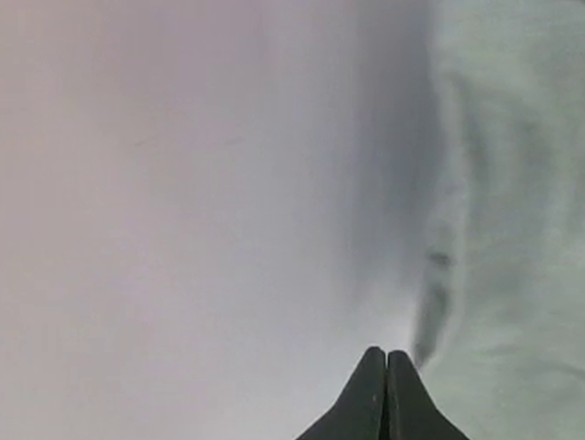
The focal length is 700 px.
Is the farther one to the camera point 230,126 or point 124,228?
point 230,126

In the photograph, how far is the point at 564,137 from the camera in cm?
18.9

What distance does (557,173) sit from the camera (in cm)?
19.7

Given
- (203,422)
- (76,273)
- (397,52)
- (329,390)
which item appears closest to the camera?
(76,273)

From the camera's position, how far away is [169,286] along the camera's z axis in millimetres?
210

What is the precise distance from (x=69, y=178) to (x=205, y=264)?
0.191 feet

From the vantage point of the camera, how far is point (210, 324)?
0.230 meters

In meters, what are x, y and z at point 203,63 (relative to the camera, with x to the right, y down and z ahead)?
(-0.023, -0.042, 0.196)

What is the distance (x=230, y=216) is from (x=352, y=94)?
0.068 meters

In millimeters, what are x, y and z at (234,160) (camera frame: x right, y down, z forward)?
(-17, -18, 218)

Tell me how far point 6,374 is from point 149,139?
6.7 centimetres

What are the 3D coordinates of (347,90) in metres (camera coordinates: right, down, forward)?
(0.020, -0.046, 0.253)

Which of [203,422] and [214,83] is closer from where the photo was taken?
[214,83]

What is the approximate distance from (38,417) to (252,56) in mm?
114

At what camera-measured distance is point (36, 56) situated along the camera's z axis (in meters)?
0.158

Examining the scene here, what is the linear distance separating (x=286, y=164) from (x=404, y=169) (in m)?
0.083

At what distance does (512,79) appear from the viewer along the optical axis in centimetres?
18.6

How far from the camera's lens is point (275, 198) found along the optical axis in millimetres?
238

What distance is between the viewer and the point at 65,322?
0.602 feet

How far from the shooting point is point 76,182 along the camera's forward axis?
175mm

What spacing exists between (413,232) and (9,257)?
7.90 inches

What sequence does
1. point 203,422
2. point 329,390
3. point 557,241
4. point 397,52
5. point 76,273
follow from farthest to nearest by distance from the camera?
1. point 329,390
2. point 397,52
3. point 203,422
4. point 557,241
5. point 76,273

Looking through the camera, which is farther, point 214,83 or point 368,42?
point 368,42
